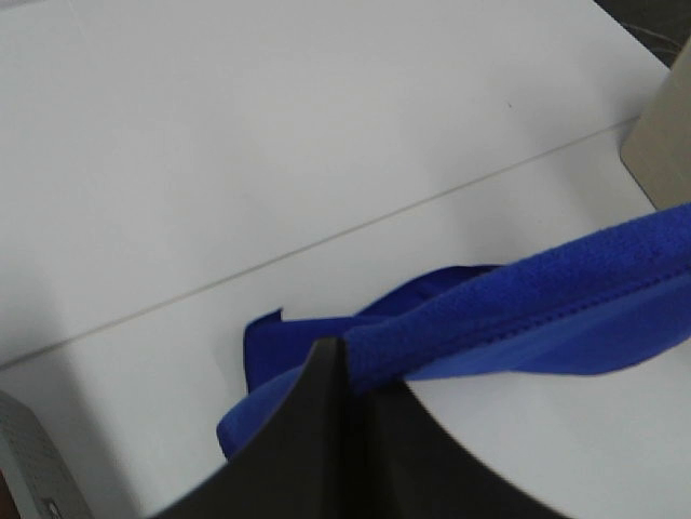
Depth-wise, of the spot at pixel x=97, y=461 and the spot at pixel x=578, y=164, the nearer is the spot at pixel x=97, y=461.
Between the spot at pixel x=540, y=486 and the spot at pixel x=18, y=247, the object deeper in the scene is the spot at pixel x=18, y=247.
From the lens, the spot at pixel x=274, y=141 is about 73.1 centimeters away.
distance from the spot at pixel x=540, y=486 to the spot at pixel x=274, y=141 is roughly 51.3 centimeters
